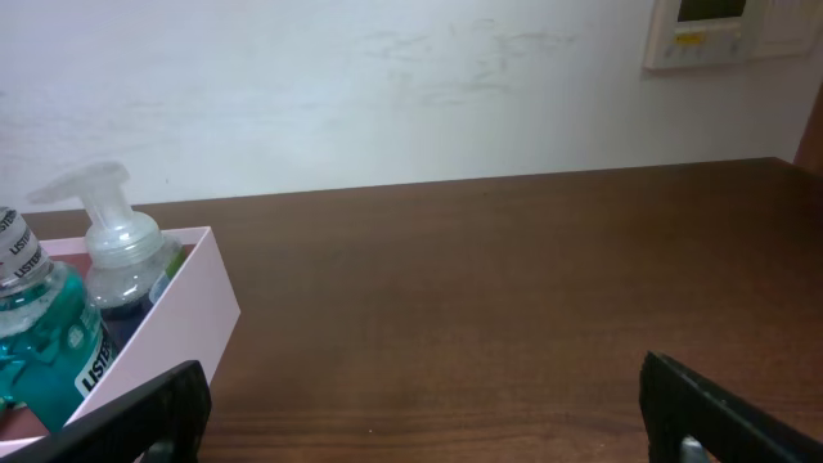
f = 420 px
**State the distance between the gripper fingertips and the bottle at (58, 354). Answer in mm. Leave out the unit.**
212

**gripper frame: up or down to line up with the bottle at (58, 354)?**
down

